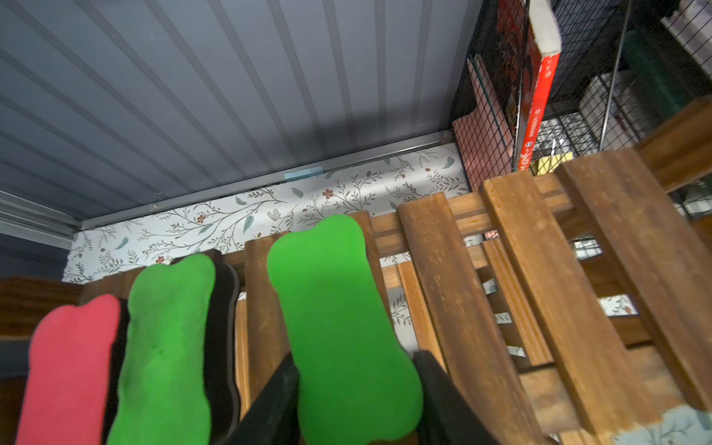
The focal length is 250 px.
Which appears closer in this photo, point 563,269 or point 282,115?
point 563,269

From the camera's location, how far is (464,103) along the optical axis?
41.3 centimetres

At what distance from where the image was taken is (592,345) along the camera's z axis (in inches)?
3.75

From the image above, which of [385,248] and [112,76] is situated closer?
[385,248]

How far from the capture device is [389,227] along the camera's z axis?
12.7cm

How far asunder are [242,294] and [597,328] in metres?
0.155

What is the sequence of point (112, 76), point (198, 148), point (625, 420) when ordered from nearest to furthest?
point (625, 420) < point (112, 76) < point (198, 148)

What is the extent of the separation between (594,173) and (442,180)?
1.006 feet

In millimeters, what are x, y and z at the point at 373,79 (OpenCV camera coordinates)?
(25, -193, 360)

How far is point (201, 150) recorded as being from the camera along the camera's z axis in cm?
41.9

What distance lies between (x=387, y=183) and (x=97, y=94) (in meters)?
0.405

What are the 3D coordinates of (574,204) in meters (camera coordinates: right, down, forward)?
(0.105, -0.008, 0.119)

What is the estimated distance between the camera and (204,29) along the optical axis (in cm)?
27.1

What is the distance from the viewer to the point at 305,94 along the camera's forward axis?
36.2 centimetres

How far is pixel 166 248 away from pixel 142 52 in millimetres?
293

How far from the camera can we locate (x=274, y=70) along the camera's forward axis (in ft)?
1.062

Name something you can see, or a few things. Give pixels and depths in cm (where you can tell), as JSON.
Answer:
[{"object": "green eraser", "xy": [327, 289]}, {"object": "shelf", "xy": [520, 269], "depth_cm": 10.9}]

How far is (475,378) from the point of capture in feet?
0.316
